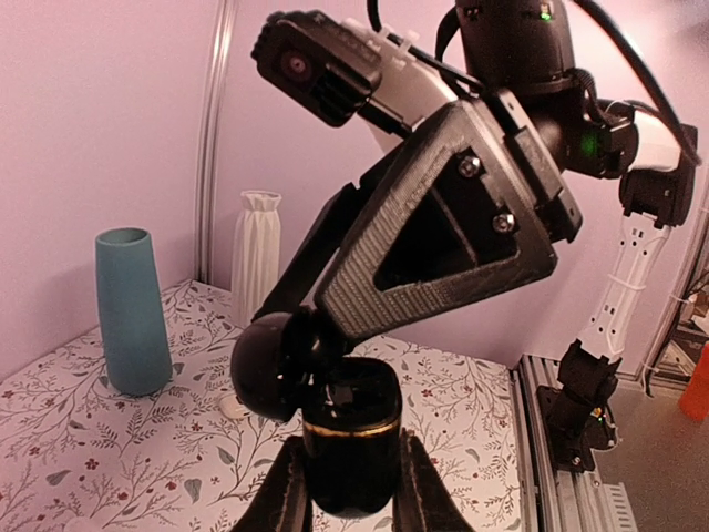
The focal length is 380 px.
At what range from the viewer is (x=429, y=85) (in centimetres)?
14.2

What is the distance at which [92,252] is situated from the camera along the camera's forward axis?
1.739 feet

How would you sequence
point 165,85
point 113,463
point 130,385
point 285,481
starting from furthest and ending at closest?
point 165,85 → point 130,385 → point 113,463 → point 285,481

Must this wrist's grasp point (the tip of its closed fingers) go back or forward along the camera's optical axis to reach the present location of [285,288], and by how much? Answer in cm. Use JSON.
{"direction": "forward", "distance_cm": 4.8}

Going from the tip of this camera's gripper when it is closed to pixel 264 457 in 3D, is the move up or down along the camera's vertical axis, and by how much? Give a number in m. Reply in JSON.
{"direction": "down", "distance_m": 0.177}

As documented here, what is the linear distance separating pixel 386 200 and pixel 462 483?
424mm

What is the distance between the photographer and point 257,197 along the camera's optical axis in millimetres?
588

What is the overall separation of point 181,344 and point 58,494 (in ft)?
1.09

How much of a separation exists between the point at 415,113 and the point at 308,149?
1.945ft

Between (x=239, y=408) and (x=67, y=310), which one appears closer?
(x=239, y=408)

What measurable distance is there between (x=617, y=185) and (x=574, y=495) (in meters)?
0.53

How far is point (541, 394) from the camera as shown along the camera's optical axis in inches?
22.21

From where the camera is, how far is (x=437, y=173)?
0.344 feet

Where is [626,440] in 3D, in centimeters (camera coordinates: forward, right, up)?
(45.3, 44.7, -29.1)

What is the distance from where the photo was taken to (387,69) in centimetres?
14.1

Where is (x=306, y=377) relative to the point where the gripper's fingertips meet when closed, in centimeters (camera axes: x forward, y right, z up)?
(-1.3, -1.0, 2.6)

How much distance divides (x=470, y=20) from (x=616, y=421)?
65.4 centimetres

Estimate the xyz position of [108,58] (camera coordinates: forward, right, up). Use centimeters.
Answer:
(45.0, -38.1, 31.8)

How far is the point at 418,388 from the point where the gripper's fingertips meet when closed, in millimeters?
506

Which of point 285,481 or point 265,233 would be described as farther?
point 265,233

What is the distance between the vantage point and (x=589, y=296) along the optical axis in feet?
2.09

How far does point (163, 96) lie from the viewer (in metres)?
0.60

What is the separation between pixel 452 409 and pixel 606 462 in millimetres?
258

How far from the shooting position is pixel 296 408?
75 mm

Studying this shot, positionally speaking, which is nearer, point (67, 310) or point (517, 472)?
point (517, 472)

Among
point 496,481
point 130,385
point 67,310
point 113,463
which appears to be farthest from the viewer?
point 67,310

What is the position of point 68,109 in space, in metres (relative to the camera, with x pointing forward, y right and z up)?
(0.414, -0.412, 0.221)
